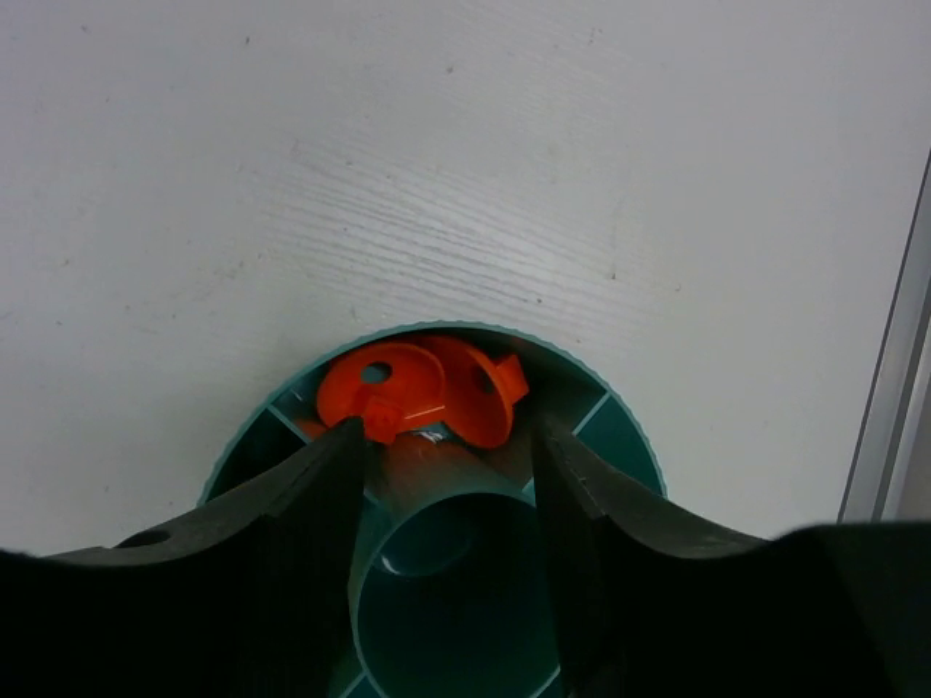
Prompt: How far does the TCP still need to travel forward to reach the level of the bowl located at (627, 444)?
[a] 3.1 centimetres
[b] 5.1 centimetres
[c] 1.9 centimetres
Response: c

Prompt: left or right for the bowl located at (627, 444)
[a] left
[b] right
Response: b

